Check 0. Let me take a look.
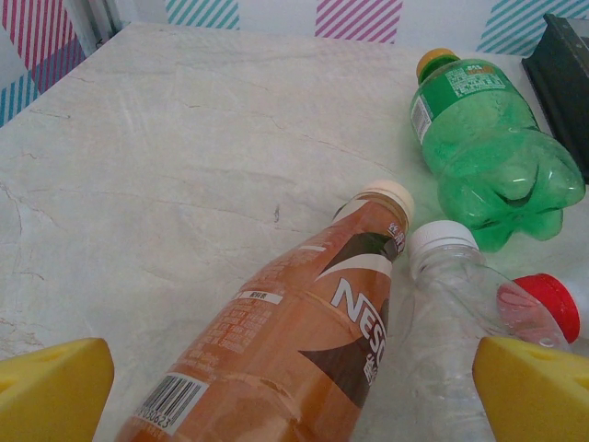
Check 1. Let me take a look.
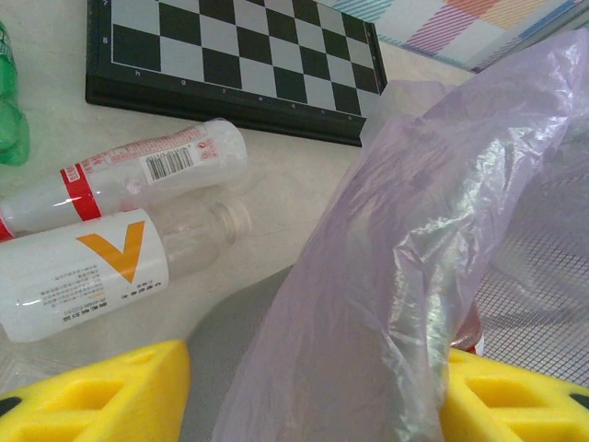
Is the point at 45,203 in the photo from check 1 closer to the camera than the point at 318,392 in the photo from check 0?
no
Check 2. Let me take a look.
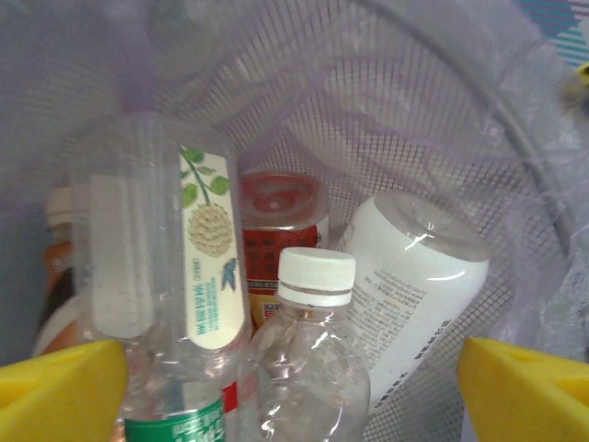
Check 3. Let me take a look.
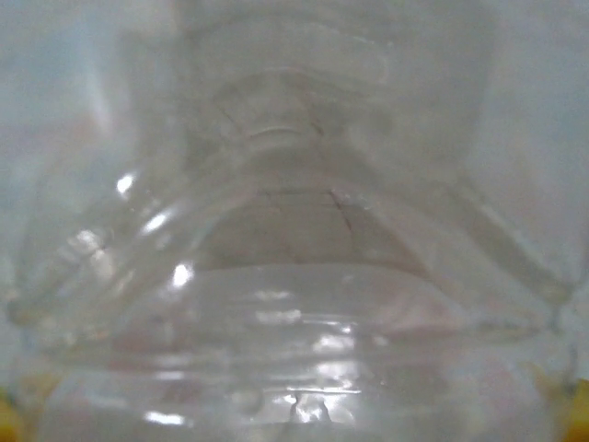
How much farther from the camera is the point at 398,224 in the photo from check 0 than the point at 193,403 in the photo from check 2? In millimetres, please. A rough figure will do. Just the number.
35
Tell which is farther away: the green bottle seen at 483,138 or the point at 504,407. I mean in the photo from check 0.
green bottle seen at 483,138
